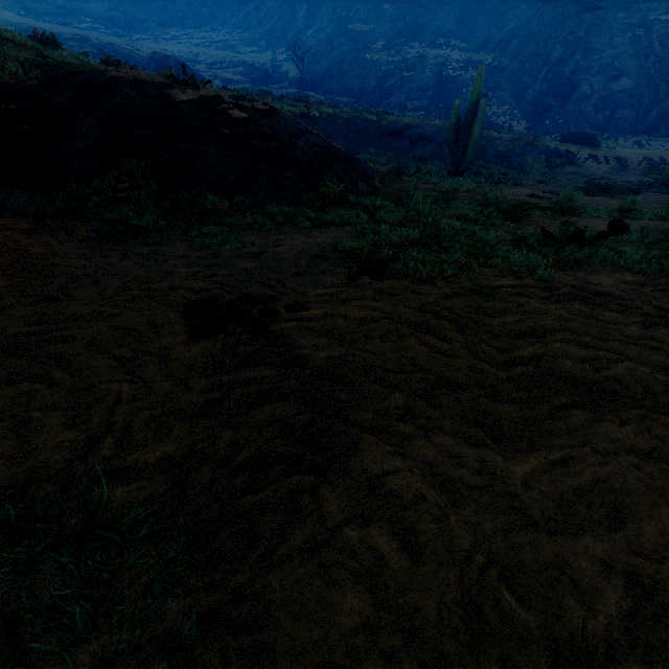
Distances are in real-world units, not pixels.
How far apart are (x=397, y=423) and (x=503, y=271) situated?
9.45 feet

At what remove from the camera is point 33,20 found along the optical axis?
5912 centimetres

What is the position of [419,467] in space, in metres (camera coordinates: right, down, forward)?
(0.32, 0.50, 1.25)

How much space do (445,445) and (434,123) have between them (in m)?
28.7

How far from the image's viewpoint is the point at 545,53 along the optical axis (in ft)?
130

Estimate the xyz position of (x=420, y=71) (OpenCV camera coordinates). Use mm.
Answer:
(11255, -34311, 43656)

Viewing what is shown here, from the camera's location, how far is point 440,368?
1831mm

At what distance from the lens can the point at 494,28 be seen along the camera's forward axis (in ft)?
164

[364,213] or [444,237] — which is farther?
[364,213]

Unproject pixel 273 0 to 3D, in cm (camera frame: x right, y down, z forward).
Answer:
(-1373, -7501, 7512)

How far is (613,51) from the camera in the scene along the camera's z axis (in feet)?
117

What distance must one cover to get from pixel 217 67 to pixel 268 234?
66093mm

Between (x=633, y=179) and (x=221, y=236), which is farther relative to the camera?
(x=633, y=179)

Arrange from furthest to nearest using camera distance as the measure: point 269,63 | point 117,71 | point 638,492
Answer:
point 269,63 > point 117,71 > point 638,492

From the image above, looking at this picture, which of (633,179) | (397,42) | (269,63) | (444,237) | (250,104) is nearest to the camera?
(444,237)

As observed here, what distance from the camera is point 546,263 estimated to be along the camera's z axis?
12.6ft

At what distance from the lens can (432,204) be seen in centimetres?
812

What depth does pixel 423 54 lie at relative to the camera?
47125 millimetres

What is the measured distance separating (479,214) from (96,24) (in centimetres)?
9623

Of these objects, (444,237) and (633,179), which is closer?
(444,237)

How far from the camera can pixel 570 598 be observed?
2.85 ft

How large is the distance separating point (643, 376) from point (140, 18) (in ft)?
352

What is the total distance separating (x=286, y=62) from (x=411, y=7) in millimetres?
23222
